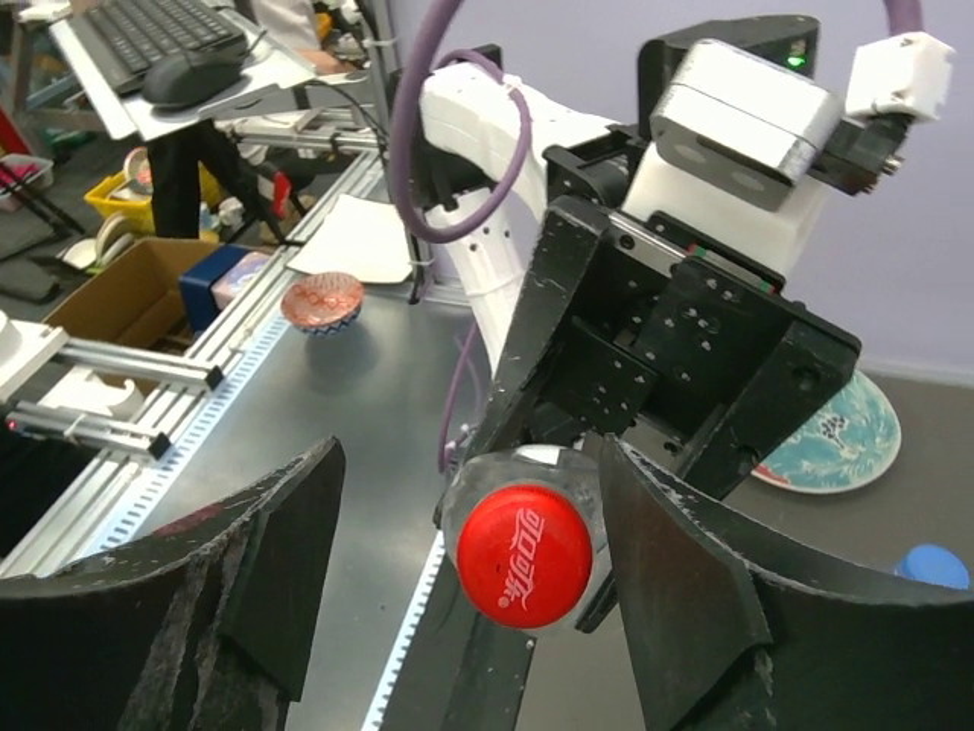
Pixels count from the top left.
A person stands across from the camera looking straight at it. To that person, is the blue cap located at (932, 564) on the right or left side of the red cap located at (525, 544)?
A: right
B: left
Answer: B
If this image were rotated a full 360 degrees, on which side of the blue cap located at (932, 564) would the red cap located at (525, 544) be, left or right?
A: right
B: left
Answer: B
